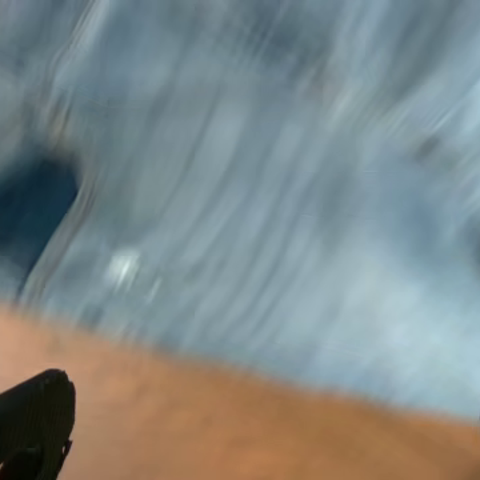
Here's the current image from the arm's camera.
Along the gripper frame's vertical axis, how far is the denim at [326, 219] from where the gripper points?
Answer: 2.5 inches down
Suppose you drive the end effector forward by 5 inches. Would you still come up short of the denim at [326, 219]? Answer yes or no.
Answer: yes
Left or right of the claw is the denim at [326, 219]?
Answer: right
